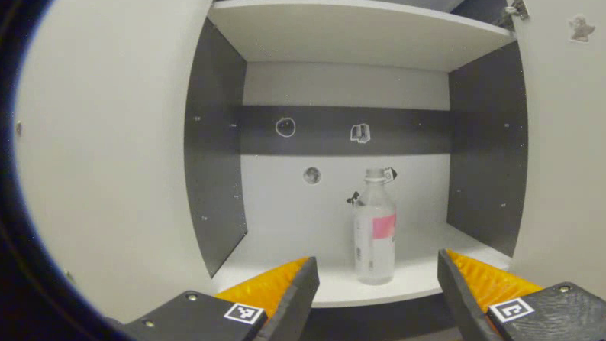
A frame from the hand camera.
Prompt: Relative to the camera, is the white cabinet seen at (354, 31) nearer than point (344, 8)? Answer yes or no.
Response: no

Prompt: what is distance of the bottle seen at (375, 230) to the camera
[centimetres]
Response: 32.5 centimetres

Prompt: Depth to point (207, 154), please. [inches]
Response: 15.2 inches

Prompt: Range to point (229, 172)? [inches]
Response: 19.2 inches

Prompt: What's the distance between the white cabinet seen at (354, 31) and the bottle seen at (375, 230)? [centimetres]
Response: 36.4 centimetres

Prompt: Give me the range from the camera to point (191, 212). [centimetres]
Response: 32.2 centimetres

